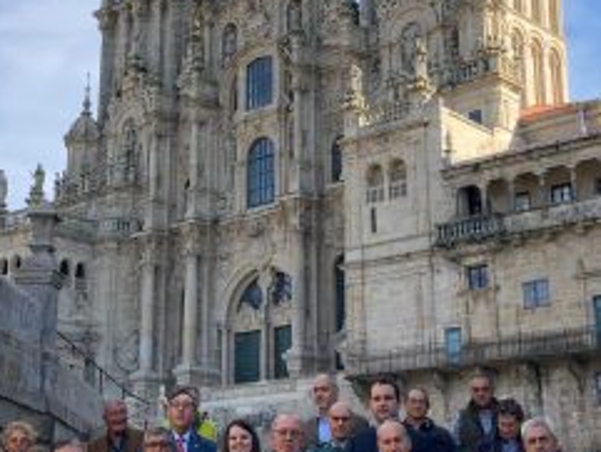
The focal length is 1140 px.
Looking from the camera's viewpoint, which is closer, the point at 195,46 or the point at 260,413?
the point at 260,413

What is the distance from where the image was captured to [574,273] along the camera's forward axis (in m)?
32.5

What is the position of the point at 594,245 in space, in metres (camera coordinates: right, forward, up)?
(8.22, 32.33, -0.54)

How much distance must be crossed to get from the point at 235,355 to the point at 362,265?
34.9 feet

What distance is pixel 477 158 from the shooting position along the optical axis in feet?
117

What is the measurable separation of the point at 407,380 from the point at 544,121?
10675 mm

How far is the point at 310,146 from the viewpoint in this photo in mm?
45240

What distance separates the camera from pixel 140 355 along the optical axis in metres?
47.3

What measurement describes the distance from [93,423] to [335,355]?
27076mm

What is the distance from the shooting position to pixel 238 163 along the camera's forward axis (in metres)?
48.0

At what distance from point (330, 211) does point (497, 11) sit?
9.88m

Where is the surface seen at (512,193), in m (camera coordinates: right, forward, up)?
(6.45, 35.01, 1.01)

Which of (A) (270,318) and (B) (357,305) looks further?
(A) (270,318)

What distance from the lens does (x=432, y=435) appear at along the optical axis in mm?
7390

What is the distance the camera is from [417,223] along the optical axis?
3615cm

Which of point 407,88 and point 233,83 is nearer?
point 407,88

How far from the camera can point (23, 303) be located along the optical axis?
1233 centimetres

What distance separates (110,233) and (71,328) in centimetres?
454

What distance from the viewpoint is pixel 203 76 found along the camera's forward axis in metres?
50.4

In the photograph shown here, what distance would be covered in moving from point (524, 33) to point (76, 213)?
70.5ft

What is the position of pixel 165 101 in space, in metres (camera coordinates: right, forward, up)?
(-6.14, 51.36, 5.68)
